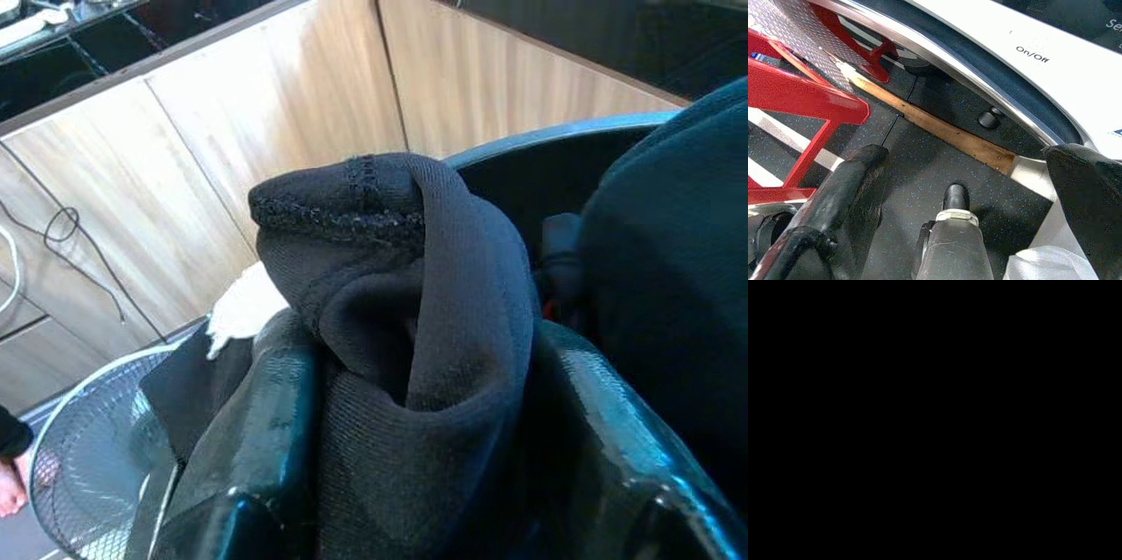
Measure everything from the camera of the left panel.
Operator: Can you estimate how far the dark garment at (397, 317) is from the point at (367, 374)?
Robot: 10 mm
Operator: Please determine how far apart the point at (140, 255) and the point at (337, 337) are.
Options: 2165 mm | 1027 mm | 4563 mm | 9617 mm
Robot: 1027 mm
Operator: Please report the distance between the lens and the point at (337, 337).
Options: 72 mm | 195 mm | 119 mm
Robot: 72 mm
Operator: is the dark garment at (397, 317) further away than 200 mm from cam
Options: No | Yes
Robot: No
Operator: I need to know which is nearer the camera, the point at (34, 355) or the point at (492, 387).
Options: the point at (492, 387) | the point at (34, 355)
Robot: the point at (492, 387)
